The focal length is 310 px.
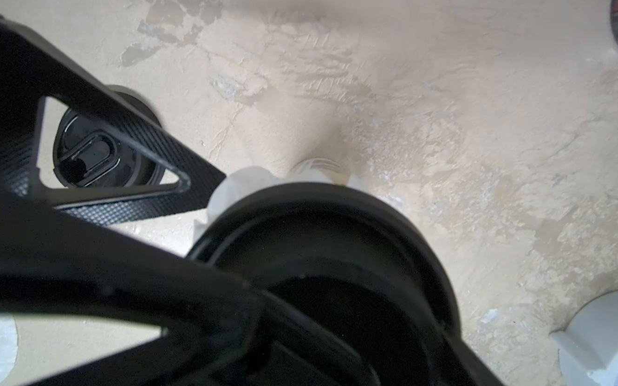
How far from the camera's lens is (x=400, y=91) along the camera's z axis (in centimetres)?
24.3

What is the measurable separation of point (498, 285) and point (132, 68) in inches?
13.66

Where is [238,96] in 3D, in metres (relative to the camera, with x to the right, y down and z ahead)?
(-0.057, -0.074, 0.250)

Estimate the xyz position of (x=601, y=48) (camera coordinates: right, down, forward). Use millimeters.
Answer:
(223, -103, 228)

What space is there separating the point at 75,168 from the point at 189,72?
112 mm

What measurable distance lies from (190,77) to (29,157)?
0.163 m

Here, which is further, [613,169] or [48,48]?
[613,169]

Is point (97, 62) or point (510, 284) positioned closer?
point (97, 62)

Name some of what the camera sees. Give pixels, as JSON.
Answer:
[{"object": "black lid", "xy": [329, 226]}]

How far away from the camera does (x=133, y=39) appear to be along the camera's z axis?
244mm

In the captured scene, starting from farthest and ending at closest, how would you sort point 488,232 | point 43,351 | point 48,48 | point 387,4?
1. point 43,351
2. point 488,232
3. point 387,4
4. point 48,48

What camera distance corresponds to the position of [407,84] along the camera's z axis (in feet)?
0.792

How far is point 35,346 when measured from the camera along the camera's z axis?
30.7cm

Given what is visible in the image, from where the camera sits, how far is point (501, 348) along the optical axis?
28.2 cm

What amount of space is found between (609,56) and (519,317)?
0.206 m

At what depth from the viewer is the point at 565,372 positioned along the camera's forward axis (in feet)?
0.905

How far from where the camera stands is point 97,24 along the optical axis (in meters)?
0.243

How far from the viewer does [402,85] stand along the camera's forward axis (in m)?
0.242
